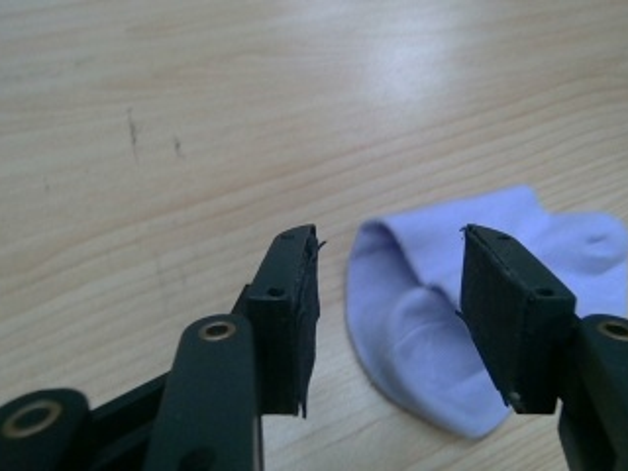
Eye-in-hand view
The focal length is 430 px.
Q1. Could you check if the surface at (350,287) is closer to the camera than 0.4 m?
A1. yes

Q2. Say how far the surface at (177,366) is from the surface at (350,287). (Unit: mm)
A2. 119 mm

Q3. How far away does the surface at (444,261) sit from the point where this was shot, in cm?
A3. 16.7 cm

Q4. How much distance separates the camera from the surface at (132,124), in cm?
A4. 24.0 cm

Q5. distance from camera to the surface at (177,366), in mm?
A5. 65 mm

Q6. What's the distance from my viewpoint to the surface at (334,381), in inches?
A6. 6.3 in

